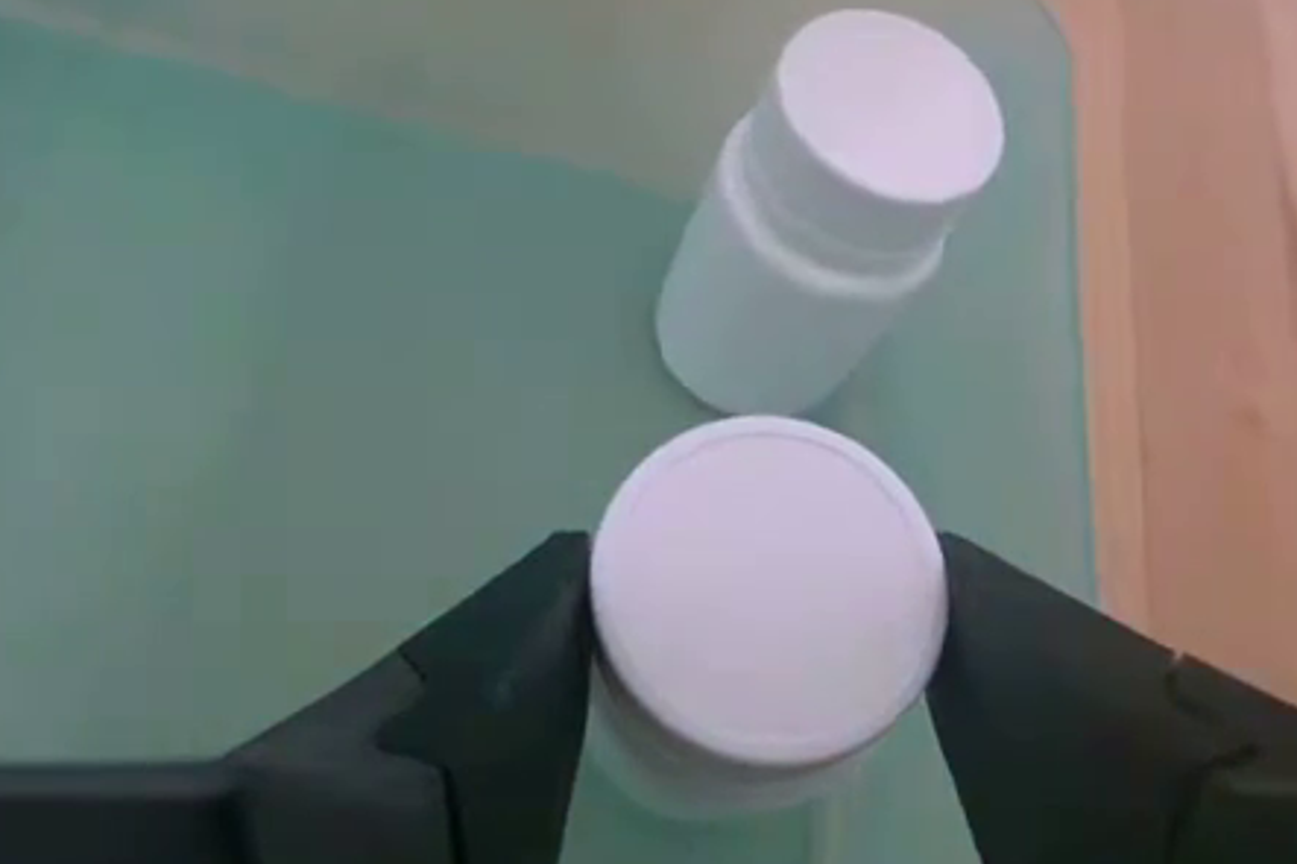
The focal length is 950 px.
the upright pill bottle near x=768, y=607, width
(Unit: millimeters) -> 35 mm
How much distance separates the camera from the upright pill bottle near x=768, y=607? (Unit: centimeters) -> 9.5 cm
